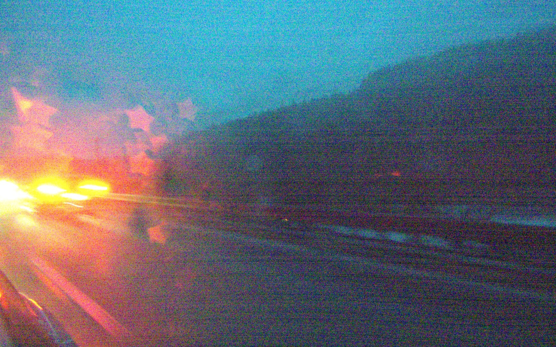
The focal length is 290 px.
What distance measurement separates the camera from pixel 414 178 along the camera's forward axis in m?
19.8

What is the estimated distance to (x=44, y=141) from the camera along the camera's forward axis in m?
3.64

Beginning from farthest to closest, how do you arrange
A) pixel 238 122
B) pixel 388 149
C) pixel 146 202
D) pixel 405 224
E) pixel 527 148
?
pixel 527 148 → pixel 388 149 → pixel 405 224 → pixel 146 202 → pixel 238 122

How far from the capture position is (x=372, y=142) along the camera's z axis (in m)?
58.0

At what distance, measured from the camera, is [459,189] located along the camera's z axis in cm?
1912

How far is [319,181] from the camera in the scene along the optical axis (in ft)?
81.3

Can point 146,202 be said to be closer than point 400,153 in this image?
Yes

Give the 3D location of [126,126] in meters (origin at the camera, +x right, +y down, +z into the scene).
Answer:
(-1.70, -0.52, 3.34)

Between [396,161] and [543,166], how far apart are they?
47.5 m

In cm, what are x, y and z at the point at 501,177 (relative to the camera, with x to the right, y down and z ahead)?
(4526, 101, 5729)

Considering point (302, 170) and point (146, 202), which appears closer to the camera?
point (146, 202)

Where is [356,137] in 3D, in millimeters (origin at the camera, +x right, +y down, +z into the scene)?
(16294, -6626, 56623)

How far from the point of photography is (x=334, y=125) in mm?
58825

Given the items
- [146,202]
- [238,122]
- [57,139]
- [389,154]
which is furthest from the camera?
[389,154]

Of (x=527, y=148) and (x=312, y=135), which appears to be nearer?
(x=312, y=135)

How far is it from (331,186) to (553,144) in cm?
7864

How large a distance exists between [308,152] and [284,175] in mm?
29042

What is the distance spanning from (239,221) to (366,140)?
41.9 metres

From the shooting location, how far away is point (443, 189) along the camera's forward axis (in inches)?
720

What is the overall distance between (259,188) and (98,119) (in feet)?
93.5

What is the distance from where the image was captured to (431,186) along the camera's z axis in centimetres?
1970

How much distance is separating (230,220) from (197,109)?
21.4m

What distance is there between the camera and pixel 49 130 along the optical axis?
11.5 ft
